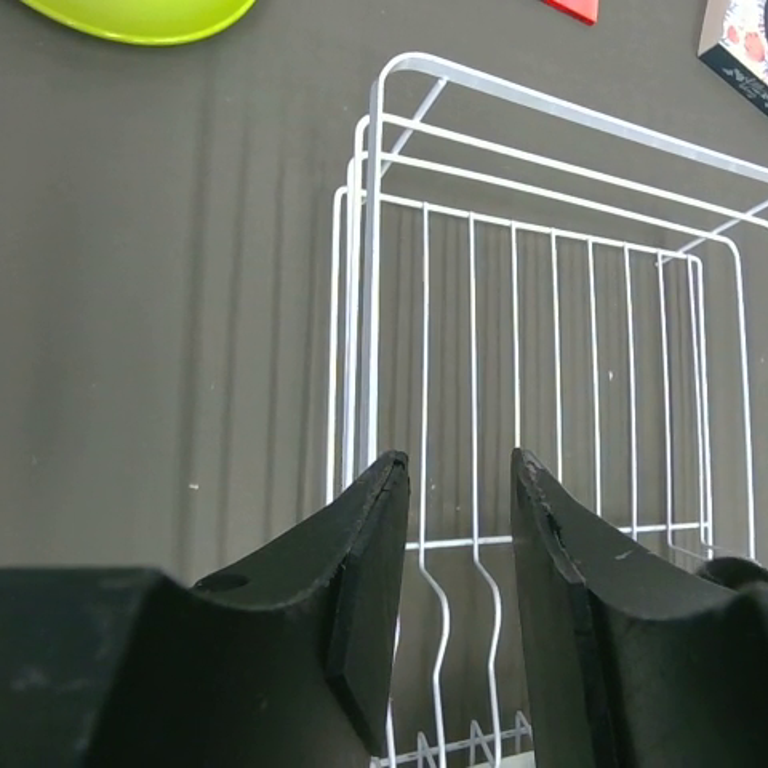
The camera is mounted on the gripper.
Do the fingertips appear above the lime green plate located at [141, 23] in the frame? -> no
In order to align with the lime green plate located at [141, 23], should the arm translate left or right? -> left
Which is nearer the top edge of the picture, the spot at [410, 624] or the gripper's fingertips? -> the gripper's fingertips
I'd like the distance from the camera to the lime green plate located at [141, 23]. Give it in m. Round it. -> 0.30
